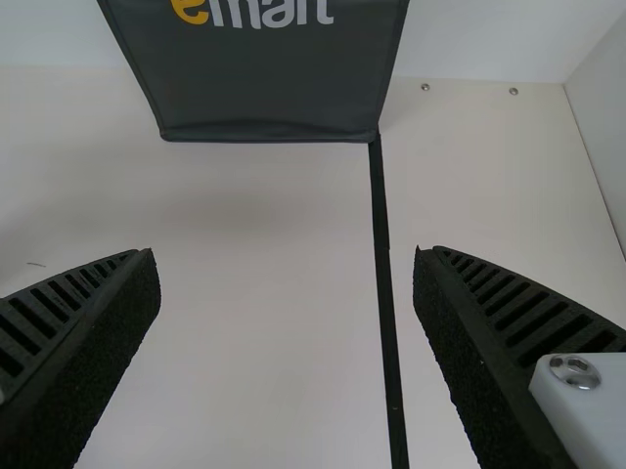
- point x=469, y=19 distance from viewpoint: 20 inches
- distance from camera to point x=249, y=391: 16 inches
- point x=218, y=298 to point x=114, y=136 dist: 11 inches
